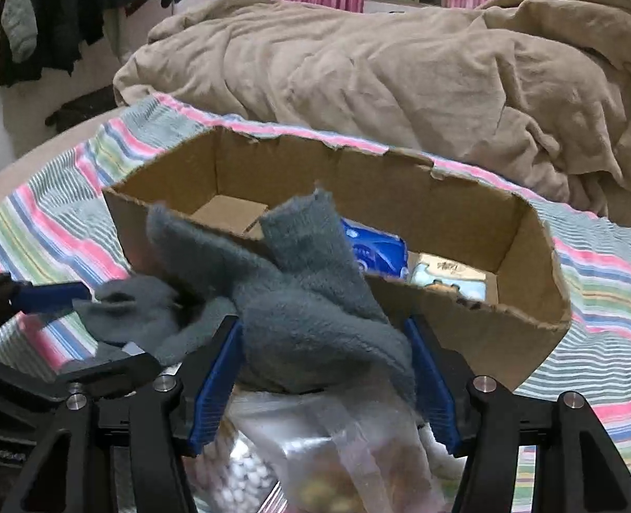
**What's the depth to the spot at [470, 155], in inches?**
12 in.

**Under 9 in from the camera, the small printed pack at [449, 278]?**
Yes.

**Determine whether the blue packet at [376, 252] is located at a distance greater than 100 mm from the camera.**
Yes.

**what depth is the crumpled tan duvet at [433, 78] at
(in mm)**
317 mm.

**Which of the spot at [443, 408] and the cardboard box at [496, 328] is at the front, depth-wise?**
The spot at [443, 408].

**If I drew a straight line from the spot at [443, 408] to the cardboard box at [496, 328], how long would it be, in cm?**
6 cm.

